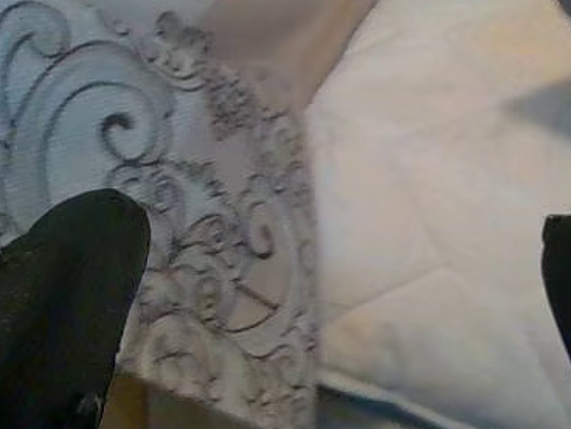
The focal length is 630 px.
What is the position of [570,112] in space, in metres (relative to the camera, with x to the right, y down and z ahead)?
(0.178, -0.064, 0.390)

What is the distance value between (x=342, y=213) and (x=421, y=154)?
67 millimetres

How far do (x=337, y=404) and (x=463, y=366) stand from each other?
0.243ft

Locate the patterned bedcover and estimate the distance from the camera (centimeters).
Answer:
(73, 118), 20.8 centimeters

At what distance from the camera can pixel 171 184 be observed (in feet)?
0.758

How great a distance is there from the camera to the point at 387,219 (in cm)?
36.8

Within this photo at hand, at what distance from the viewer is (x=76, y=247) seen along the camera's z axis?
79 mm

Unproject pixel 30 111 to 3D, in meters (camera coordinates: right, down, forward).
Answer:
(-0.082, -0.033, 0.202)

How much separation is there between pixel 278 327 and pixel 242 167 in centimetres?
6.9

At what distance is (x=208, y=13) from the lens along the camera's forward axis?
0.381m

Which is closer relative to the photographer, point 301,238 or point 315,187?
point 301,238

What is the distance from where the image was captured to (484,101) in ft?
1.360

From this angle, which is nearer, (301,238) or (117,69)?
(117,69)

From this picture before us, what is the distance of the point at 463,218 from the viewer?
359 millimetres

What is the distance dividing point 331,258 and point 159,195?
154mm

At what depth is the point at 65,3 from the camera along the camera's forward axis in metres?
0.210

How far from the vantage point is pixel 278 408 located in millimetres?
266

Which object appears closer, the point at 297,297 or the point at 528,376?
the point at 297,297
